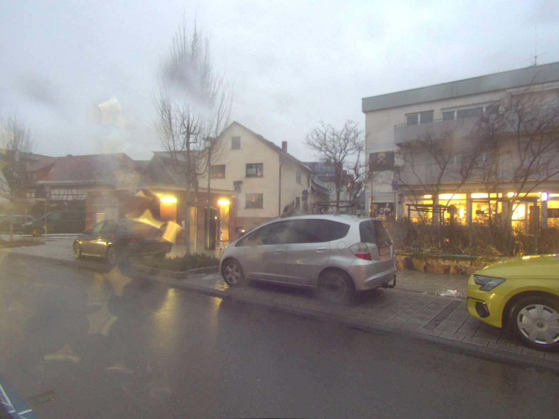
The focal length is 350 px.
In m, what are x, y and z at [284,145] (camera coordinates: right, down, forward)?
(0.69, -7.60, 42.81)

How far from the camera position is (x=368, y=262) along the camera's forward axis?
19.0 ft

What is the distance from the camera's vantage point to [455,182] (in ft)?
73.9

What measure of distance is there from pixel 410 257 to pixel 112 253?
8.65 m

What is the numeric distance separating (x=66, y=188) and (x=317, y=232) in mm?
51845

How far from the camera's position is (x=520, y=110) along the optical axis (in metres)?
8.43

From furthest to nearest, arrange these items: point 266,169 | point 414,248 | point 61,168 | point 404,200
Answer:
point 61,168 → point 266,169 → point 404,200 → point 414,248

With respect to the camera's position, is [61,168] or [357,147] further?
[61,168]

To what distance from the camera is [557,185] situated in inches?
769

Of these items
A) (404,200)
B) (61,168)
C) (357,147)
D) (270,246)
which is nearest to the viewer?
(270,246)

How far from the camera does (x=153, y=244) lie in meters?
10.6

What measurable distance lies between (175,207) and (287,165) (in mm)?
16776

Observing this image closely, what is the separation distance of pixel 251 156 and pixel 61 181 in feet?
115

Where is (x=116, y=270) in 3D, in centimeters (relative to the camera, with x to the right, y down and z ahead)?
(-478, 172, 1013)

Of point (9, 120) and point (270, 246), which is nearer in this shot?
point (270, 246)

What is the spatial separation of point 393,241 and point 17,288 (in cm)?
766

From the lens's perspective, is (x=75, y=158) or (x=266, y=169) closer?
(x=266, y=169)

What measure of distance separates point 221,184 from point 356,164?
2107 cm

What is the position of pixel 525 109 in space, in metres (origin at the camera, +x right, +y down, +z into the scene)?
(5.68, -2.24, 8.14)

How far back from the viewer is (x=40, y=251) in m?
15.5

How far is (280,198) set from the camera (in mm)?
30746

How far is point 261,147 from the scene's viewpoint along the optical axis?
31.0 meters

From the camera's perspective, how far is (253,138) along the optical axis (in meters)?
31.3
